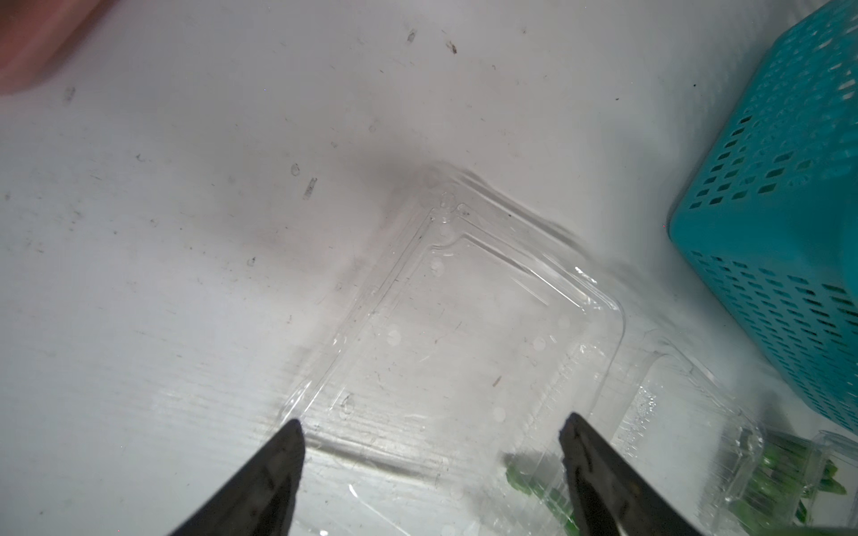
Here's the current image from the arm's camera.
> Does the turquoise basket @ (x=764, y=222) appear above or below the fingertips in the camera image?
In the camera image, the turquoise basket @ (x=764, y=222) is above the fingertips.
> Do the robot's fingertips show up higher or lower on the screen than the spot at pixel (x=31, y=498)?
In the picture, the robot's fingertips appear higher than the spot at pixel (x=31, y=498).
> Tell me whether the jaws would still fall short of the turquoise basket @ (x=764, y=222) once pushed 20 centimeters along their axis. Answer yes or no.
No.
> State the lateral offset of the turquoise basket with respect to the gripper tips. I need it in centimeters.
Probably 18.7 centimeters right.
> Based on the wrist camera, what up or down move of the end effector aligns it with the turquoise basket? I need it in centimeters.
Shift 3.2 centimeters up to line up.
